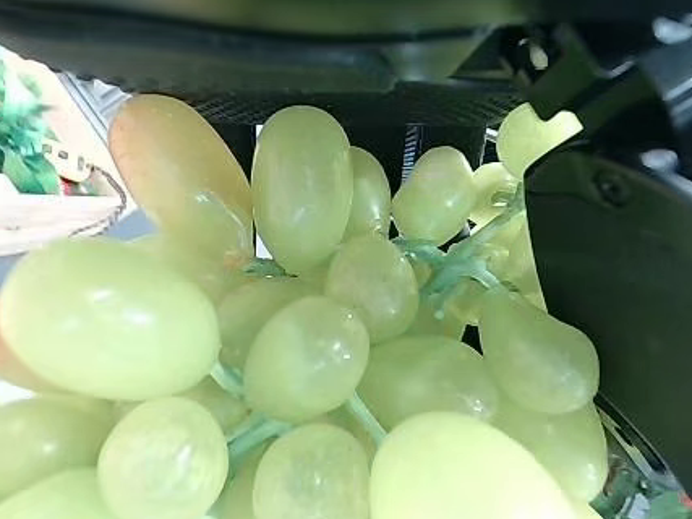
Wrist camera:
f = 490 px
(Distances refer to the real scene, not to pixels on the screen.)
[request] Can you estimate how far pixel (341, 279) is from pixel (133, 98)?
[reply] 49 mm
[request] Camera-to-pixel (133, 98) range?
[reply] 86 mm
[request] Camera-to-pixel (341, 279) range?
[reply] 86 mm
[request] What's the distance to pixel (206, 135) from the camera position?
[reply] 90 mm
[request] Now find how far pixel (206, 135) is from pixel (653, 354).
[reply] 79 mm
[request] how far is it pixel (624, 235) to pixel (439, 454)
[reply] 36 mm
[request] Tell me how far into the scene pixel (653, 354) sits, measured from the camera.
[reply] 67 mm
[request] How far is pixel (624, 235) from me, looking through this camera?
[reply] 62 mm
